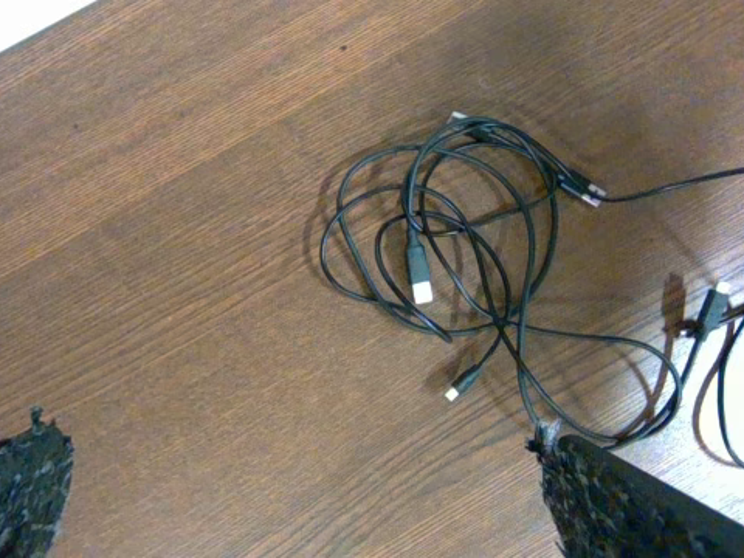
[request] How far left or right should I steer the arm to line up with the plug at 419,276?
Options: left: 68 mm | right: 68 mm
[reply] right: 68 mm
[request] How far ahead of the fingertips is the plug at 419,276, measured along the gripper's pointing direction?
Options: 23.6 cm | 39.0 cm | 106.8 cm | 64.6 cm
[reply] 23.6 cm
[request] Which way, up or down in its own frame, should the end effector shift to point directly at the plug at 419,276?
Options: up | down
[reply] down
